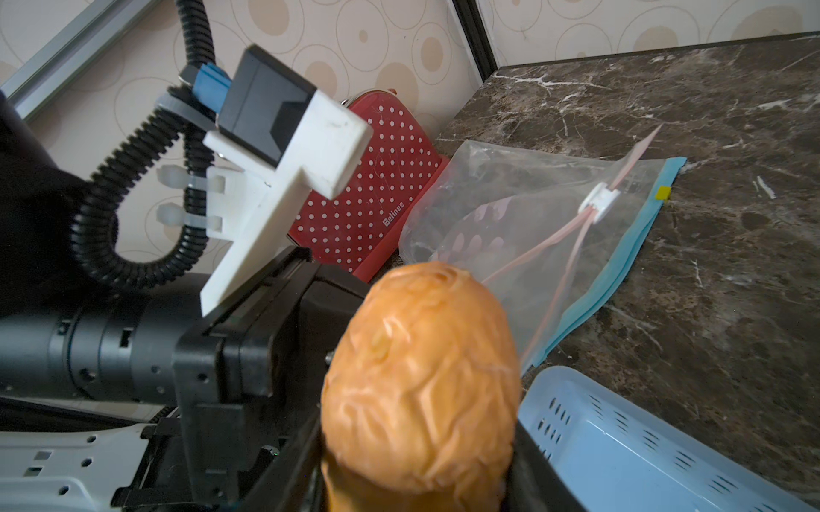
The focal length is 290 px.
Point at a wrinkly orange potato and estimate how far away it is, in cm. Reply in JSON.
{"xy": [423, 388], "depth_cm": 6.6}
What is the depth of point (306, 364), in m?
0.119
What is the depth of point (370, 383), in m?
0.069
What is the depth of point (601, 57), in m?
0.460
